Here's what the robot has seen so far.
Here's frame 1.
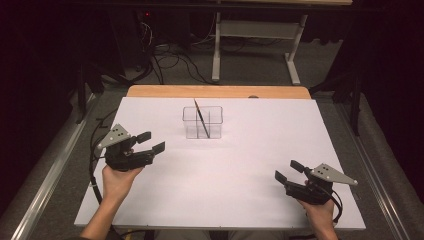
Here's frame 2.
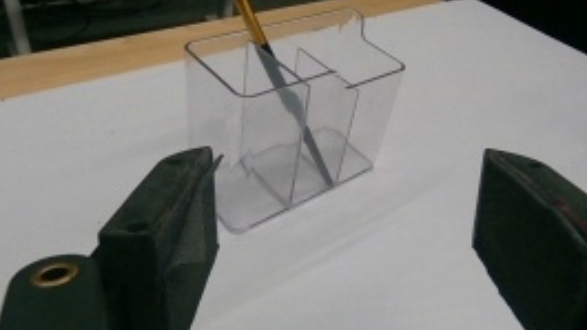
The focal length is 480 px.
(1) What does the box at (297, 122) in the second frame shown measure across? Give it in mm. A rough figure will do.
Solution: 141 mm.
